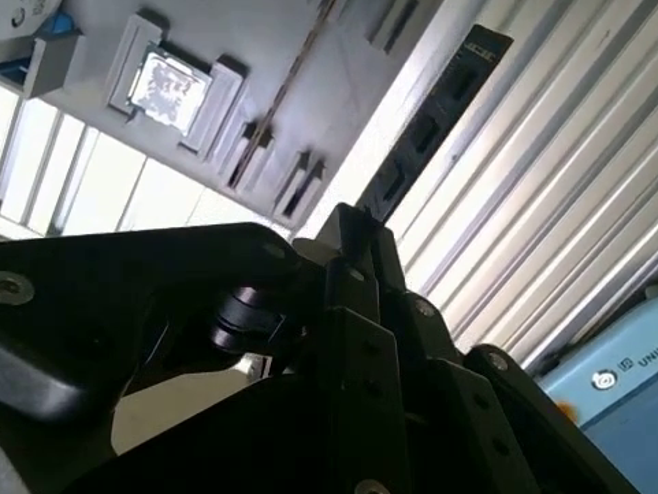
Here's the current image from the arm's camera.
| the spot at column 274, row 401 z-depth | 8.2 cm |
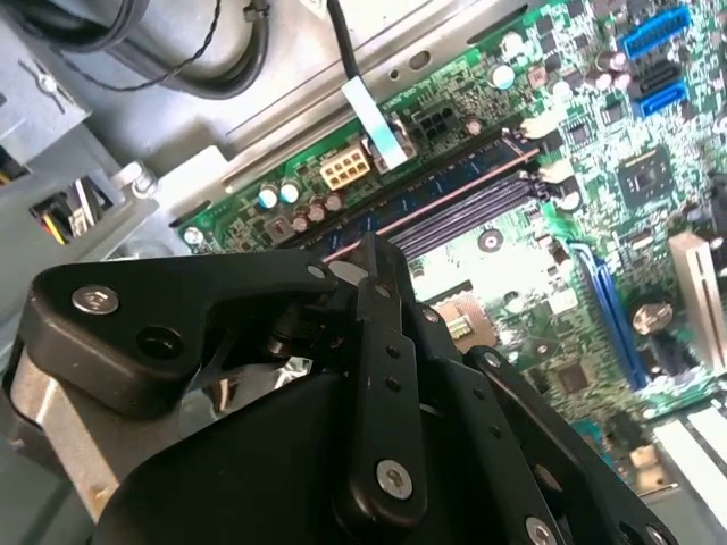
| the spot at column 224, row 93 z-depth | 18.5 cm |
